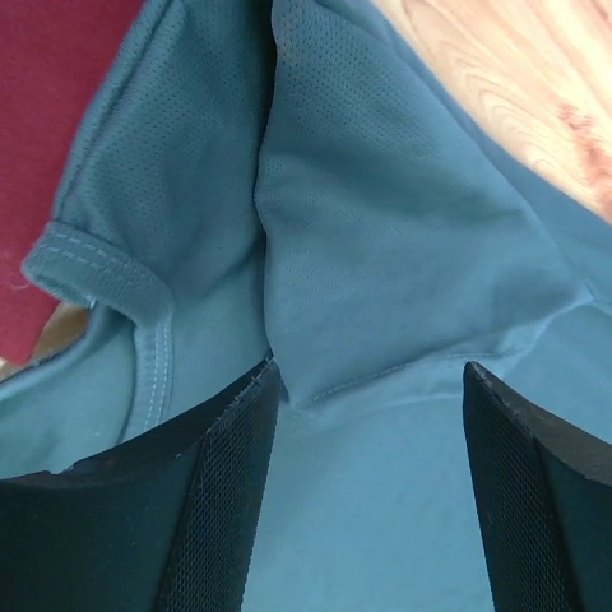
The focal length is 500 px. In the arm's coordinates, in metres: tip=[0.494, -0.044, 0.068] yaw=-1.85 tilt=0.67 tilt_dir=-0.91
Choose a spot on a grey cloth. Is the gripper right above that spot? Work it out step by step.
Grey cloth: at (309, 207)
Spot straight below the gripper: (315, 324)
Gap right in the picture ≈ -0.005 m
Gap up in the picture ≈ 0.045 m
Picture right, in the arm's axes = (cos(yaw), sin(yaw)) = (cos(-1.85), sin(-1.85)) = (-0.276, -0.961)
Picture up, in the arm's axes = (-sin(yaw), cos(yaw)) = (0.961, -0.276)
Move = gap right × picture right + gap up × picture up = -0.005 × (-0.276, -0.961) + 0.045 × (0.961, -0.276) = (0.045, -0.008) m
Goal = tip + move = (0.494, -0.044) + (0.045, -0.008) = (0.539, -0.052) m
Distance to move = √(0.045² + (-0.008)²) = 0.046 m
Lined up (within 0.02 m)? 0.046 ≥ 0.02, so no
